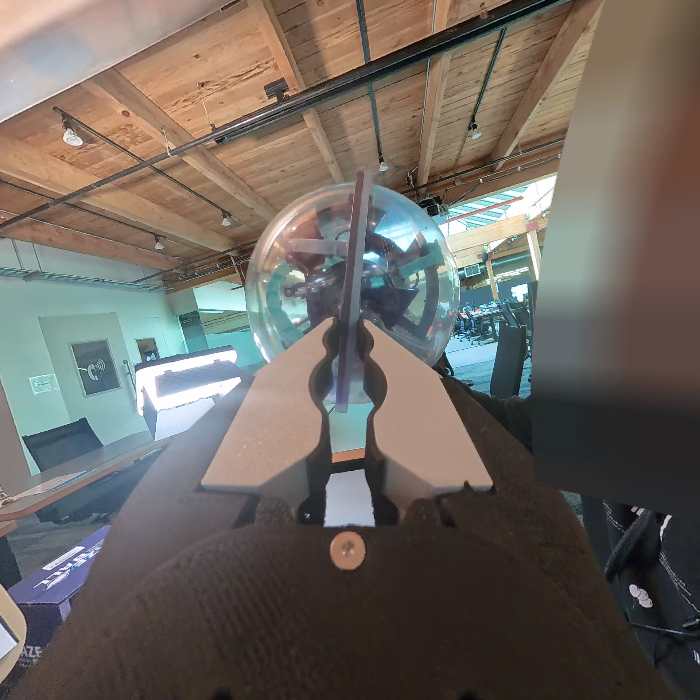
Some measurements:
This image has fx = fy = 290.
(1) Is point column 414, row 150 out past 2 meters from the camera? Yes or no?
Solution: yes
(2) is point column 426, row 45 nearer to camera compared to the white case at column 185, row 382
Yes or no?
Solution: no
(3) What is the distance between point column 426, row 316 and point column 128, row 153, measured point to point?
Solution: 4.08 meters
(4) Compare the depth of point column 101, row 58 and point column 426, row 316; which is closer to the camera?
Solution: point column 426, row 316
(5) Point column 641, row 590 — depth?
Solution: 0.30 meters
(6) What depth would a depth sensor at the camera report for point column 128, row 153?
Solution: 2.94 meters
